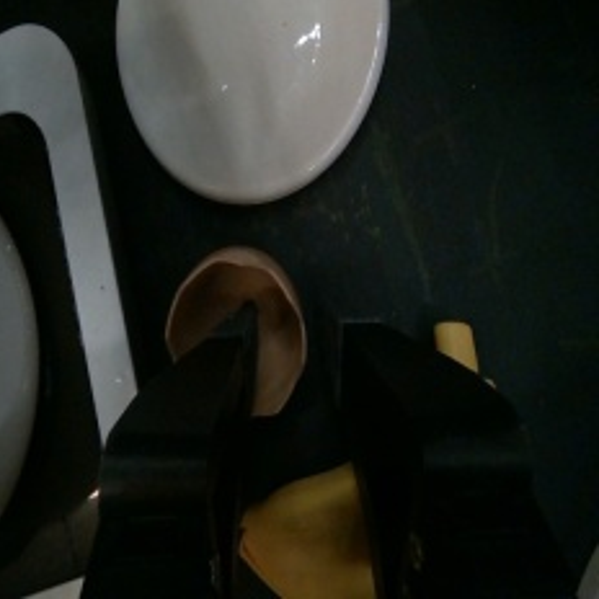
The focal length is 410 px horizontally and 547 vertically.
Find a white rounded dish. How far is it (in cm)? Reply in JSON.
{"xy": [249, 65], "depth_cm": 14.8}
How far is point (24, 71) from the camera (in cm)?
13.0
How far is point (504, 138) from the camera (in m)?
0.144
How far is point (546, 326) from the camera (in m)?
0.138
